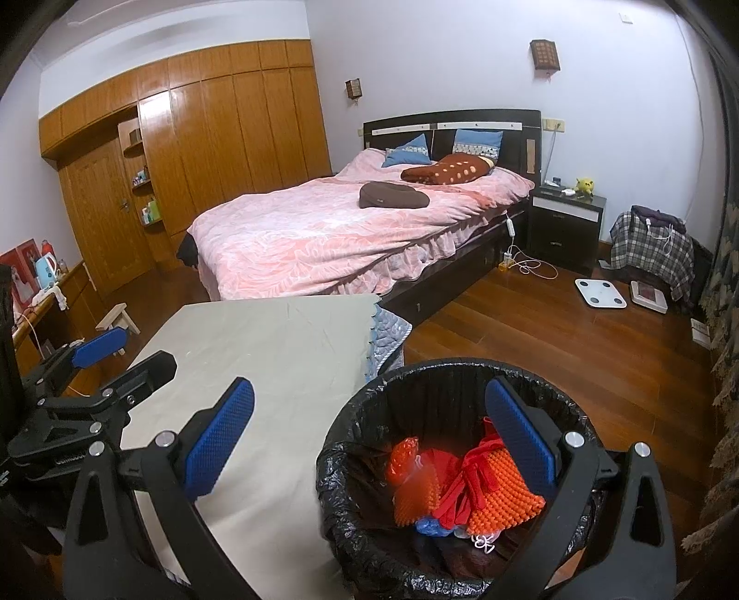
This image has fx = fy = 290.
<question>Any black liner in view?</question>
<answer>yes</answer>
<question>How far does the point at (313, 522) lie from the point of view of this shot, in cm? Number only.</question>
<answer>23.7</answer>
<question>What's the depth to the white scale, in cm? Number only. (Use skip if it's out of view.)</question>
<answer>122.2</answer>
